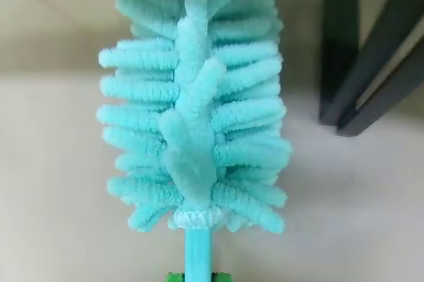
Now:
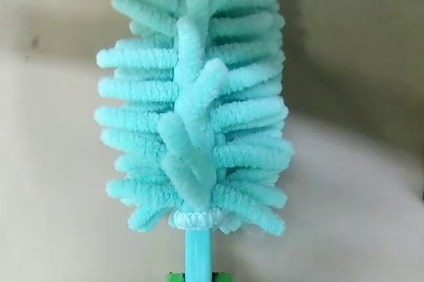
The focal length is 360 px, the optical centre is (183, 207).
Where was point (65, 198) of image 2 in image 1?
[16, 189]
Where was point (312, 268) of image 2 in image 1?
hidden
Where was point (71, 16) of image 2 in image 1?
[1, 38]
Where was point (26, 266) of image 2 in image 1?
out of view
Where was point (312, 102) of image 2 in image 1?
hidden
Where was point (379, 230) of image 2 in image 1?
hidden
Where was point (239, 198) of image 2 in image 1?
moved
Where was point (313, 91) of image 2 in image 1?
hidden
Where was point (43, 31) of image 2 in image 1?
out of view
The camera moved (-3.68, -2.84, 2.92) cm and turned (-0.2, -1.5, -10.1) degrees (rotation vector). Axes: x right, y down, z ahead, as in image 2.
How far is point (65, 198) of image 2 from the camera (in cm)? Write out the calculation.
Same point in image 1: (16, 189)
Lens distortion: too large to triangulate
Depth by eye ~ 21.6 cm
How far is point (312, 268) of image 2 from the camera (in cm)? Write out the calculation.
Same point in image 1: hidden, so can't triangulate
Depth by eye ~ 17.9 cm
